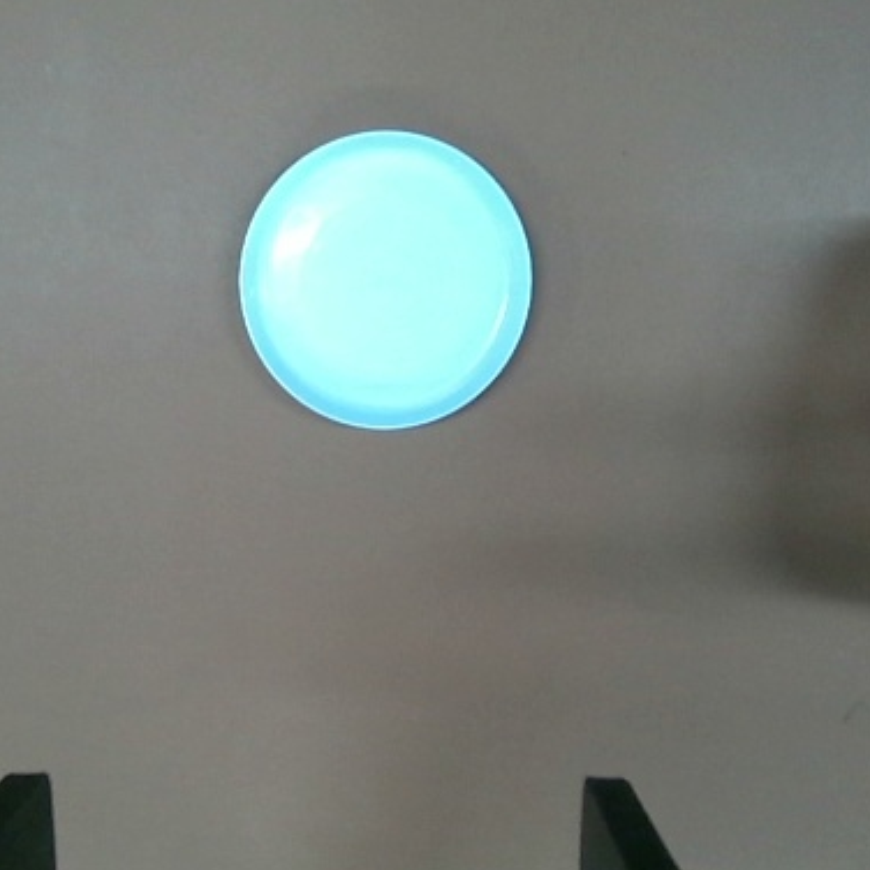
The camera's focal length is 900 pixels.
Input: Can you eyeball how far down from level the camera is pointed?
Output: 81 deg
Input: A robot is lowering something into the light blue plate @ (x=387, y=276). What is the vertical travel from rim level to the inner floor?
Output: 0.009 m
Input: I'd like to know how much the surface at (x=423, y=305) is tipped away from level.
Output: 1 deg
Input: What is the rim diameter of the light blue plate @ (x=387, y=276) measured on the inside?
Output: 0.169 m
